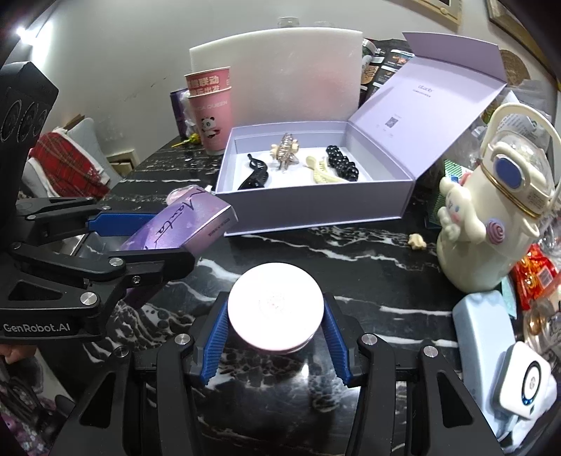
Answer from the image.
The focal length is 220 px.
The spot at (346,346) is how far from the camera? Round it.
7 centimeters
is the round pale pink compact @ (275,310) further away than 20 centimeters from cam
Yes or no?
no
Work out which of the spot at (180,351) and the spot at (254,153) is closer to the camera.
the spot at (180,351)
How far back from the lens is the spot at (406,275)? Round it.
19 centimeters
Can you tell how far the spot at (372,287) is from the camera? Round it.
19 centimeters
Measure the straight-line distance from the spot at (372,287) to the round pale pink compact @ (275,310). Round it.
12 centimeters
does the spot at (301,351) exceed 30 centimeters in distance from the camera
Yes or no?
no
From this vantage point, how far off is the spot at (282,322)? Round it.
10 centimeters
